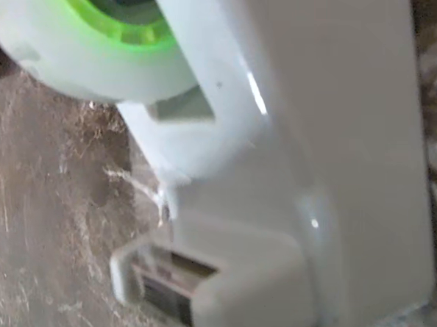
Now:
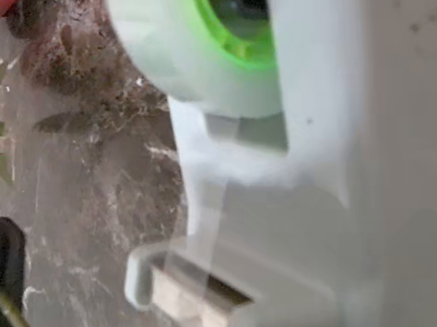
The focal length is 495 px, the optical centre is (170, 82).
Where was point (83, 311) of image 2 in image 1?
out of view
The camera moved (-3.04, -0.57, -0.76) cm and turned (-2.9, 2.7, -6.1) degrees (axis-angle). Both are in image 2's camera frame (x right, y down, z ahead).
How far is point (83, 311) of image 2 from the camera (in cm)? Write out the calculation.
In image 1: out of view, so can't triangulate
Estimated depth: about 29.2 cm
